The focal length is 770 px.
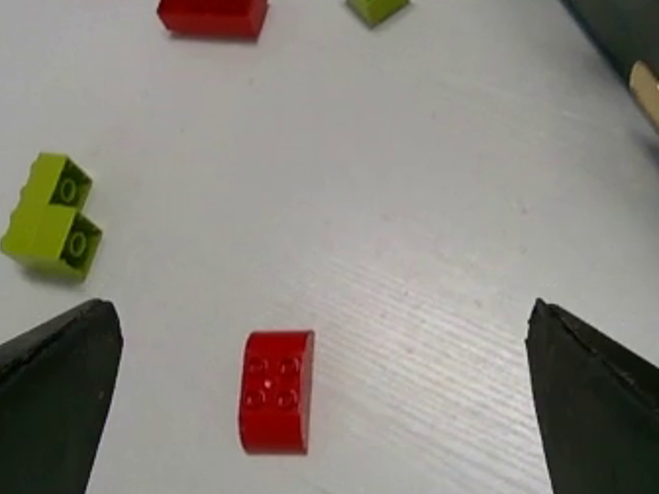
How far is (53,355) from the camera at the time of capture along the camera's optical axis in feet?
0.394

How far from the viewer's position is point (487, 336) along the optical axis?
1.272 ft

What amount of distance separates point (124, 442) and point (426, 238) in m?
0.192

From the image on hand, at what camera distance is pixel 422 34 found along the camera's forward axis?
1.534 ft

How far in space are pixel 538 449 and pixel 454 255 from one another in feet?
0.353

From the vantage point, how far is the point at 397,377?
1.277 feet

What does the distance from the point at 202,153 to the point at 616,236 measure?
0.795 feet

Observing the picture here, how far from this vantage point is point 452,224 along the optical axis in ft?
1.362

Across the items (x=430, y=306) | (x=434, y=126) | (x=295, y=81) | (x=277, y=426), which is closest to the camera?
(x=277, y=426)

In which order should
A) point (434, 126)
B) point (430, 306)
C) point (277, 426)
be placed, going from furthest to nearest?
point (434, 126) > point (430, 306) > point (277, 426)

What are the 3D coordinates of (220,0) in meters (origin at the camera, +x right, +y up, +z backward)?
(-0.068, 0.155, -0.482)

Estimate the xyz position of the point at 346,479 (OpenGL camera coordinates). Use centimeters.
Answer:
(0.8, -11.3, -37.5)

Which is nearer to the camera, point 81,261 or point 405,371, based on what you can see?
point 405,371

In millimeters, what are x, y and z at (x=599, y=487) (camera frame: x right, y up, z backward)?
(39, -35, -109)

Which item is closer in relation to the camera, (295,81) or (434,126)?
(434,126)

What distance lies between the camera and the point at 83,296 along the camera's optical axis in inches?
17.53

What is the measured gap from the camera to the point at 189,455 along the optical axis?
1.299 feet

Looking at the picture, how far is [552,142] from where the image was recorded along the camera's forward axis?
0.421 metres

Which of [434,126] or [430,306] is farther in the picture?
[434,126]

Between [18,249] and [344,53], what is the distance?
8.75 inches

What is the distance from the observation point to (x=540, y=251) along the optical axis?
399mm

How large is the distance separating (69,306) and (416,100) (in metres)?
0.233

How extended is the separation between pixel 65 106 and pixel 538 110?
299 mm
